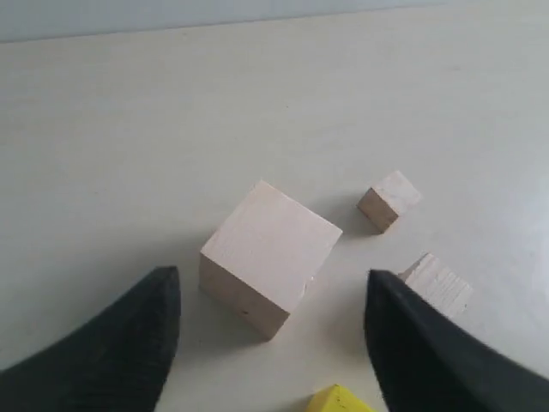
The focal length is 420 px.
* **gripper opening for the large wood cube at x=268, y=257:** 77 mm
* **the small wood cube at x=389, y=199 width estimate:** 53 mm
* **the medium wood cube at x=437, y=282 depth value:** 343 mm
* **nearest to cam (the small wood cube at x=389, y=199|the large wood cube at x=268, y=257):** the large wood cube
